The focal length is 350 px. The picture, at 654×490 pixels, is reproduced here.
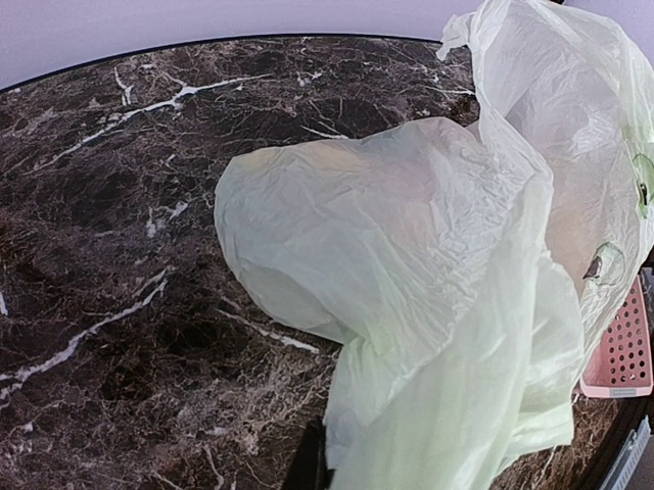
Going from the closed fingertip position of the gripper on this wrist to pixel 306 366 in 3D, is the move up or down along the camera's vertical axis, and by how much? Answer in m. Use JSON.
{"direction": "down", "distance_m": 0.040}

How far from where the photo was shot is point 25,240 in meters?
0.224

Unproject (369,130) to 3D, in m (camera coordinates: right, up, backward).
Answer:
(0.059, 0.135, -0.392)

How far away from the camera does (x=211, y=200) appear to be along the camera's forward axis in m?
0.294

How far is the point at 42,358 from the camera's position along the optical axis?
19.7 centimetres

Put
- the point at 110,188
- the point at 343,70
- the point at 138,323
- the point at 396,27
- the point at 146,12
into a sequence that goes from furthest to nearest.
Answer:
the point at 396,27 → the point at 343,70 → the point at 146,12 → the point at 110,188 → the point at 138,323

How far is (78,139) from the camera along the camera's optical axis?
274 millimetres

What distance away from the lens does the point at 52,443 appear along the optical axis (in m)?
0.175

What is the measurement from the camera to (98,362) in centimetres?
21.2

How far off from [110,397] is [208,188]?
19.2cm

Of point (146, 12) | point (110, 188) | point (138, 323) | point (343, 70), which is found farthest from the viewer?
point (343, 70)

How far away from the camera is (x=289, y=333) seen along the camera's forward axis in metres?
0.268

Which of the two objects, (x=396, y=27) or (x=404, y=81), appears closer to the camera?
(x=404, y=81)

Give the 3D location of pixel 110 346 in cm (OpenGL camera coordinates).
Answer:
(-15.3, -7.4, -22.0)

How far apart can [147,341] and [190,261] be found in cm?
7.2

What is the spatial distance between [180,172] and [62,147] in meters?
0.127

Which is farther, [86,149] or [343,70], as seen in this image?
[343,70]

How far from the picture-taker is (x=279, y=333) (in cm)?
26.6

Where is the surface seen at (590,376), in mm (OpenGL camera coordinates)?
(367, -176, -351)

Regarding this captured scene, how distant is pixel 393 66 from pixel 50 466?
0.609 m

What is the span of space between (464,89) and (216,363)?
55.1 centimetres

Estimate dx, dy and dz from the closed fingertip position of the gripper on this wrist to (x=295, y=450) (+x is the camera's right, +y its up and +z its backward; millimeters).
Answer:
(-19, -99, -139)

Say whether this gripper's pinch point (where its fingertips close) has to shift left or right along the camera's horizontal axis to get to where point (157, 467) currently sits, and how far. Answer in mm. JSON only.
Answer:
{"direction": "left", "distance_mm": 116}

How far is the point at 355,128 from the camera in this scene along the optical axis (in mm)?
385

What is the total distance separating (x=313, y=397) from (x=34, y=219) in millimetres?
279

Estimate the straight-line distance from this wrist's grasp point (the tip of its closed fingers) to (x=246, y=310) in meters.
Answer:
0.183

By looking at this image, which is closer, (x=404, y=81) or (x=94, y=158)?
(x=94, y=158)
